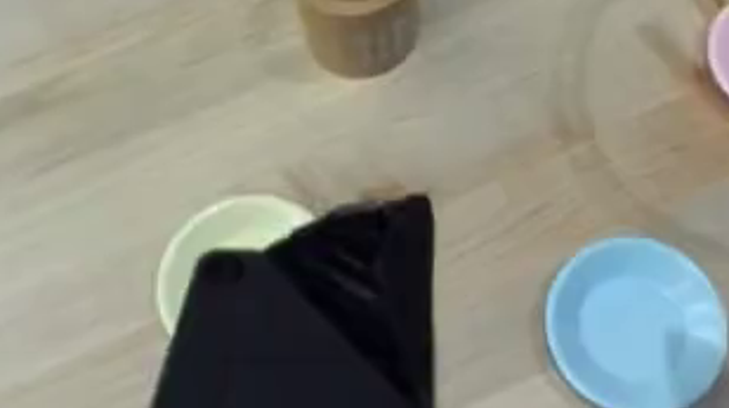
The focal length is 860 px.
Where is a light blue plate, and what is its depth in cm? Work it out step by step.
Position in the image: (635, 317)
Endpoints: (570, 262), (702, 394)
Apparent size = √((702 − 570)² + (394 − 262)²) = 187 px
Actual size ≈ 7.8 cm
Depth = focal length × actual size / apparent size = 860 × 7.8 / 187 = 35.9 cm
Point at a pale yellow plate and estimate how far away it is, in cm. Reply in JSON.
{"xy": [246, 222], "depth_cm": 39.1}
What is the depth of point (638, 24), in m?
0.446
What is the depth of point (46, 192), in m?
0.403
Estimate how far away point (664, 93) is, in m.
0.431
